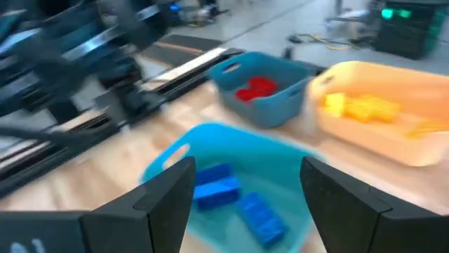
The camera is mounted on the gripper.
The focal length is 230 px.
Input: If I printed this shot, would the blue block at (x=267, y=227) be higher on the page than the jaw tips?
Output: No.
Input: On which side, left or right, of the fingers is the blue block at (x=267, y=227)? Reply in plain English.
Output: The blue block at (x=267, y=227) lies to the gripper's right.
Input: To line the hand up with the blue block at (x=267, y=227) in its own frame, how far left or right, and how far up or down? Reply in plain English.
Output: To center the blue block at (x=267, y=227) on the tool axis, the gripper moves 37 millimetres right and 147 millimetres down.
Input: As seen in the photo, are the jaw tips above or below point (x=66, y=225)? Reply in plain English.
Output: In the photo, the jaw tips are above point (x=66, y=225).
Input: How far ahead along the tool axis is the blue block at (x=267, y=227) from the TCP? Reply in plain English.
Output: The forward distance from the fingertips along the approach axis to the blue block at (x=267, y=227) is 113 millimetres.
